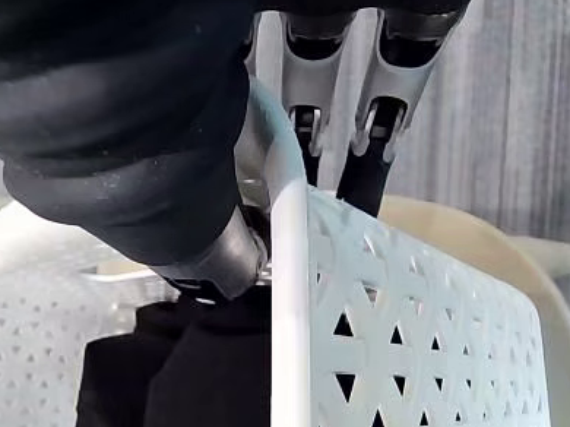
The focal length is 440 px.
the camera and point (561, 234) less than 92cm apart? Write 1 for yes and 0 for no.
1

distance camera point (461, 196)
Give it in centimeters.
64.6cm

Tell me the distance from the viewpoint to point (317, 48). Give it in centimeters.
12.2cm

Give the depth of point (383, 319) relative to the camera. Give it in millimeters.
102mm

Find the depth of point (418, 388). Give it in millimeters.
109mm

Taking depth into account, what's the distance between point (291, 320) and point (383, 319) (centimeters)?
3.0cm

